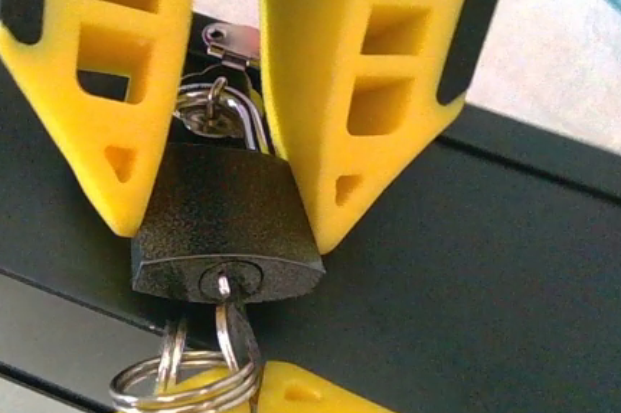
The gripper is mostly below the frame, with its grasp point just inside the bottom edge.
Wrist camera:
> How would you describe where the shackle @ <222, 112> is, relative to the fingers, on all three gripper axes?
Roughly 0.6 cm to the left, 3.1 cm up and 5.2 cm forward.
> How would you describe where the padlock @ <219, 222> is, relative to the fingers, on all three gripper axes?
Roughly 0.5 cm to the left, 2.6 cm up and 1.2 cm forward.
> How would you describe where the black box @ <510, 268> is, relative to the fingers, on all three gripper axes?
Roughly 5.7 cm to the right, 0.1 cm up and 3.5 cm forward.
